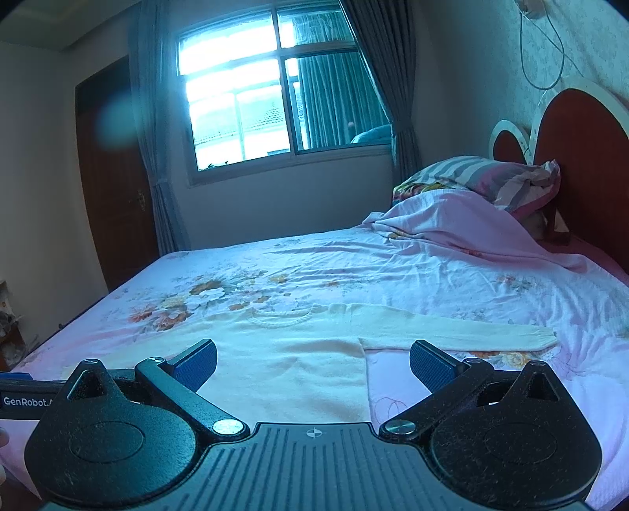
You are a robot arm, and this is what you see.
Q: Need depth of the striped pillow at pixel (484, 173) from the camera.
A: approx. 92.6 centimetres
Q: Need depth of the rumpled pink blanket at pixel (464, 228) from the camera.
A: approx. 88.3 centimetres
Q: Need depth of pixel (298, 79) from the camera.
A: approx. 206.5 centimetres
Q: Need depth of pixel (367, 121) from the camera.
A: approx. 222.1 centimetres
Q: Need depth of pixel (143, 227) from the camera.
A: approx. 229.5 centimetres
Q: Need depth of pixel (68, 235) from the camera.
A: approx. 211.4 centimetres
